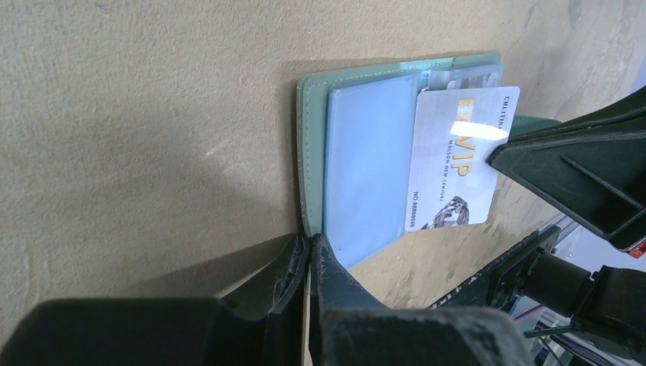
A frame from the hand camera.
I want to know how far pixel (x=362, y=168) is from the camera. Answer in inches. Just the number.
6

Please report the distance between the lens and pixel (x=599, y=296). Answer in inches. Just the number.
14

Guess how far pixel (x=457, y=219) is from the lens. Answer in inches. Just the number.
8

Please estimate how far pixel (x=362, y=168) lies from pixel (x=532, y=113). Answer in inches. Just the number.
8

Out of pixel (x=321, y=293) and pixel (x=271, y=70), which one is the farther away?
pixel (x=271, y=70)

Find the depth of pixel (x=33, y=180). Answer in inches. Just the number.
3

